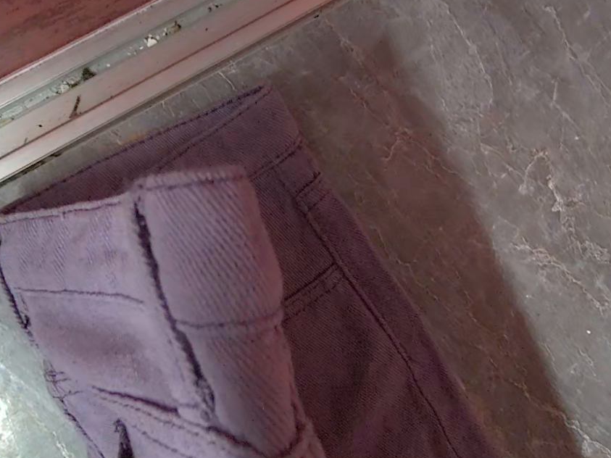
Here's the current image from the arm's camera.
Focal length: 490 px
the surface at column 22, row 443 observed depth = 0.241 m
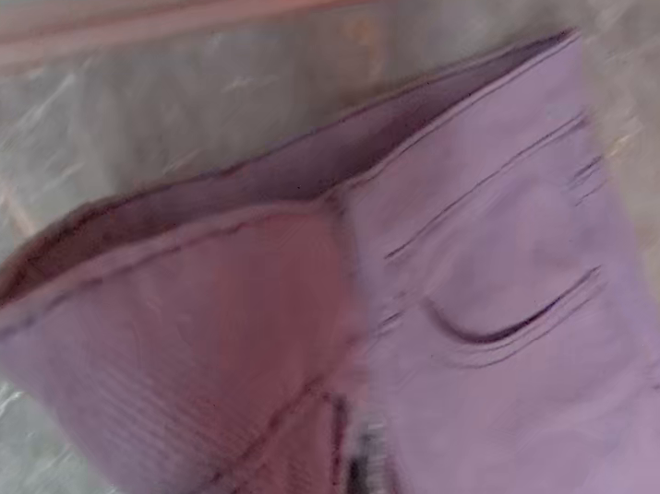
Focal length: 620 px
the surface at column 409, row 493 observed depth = 0.241 m
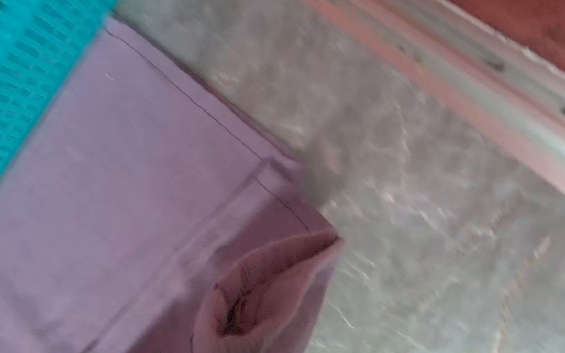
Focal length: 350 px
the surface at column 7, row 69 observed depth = 0.259 m
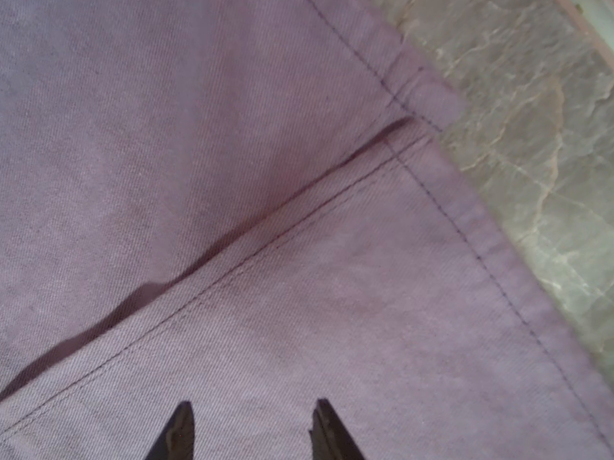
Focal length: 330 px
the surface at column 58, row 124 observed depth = 0.136 m
